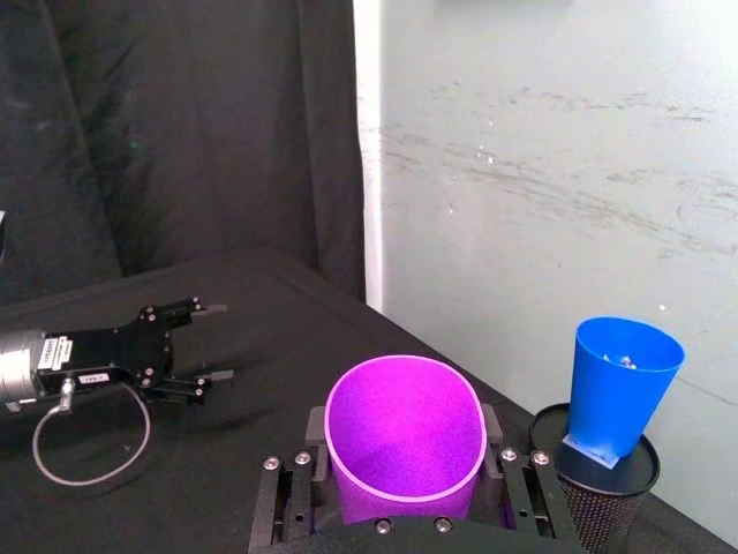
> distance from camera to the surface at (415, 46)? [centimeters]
Around 85.5 cm
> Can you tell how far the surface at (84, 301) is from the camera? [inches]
Around 28.0 in
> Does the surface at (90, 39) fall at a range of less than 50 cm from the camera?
Nope
